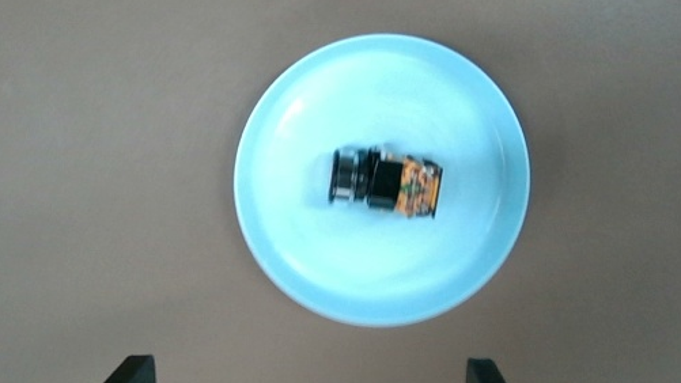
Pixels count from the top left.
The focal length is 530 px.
To pick up the light blue plate, how wide is it across? A rough figure will do. Spell it out.
Answer:
Eighteen centimetres.
How far off is the light blue plate from whoever took this picture? A rough figure will do. Spell it out.
Answer:
Thirty-five centimetres.
